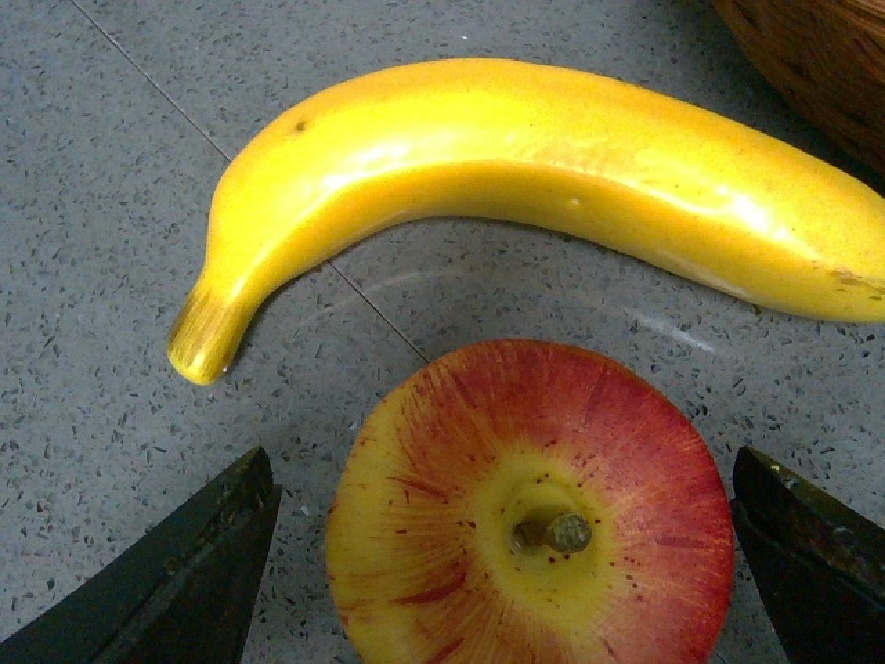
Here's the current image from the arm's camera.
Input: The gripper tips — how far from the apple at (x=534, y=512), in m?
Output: 0.018 meters
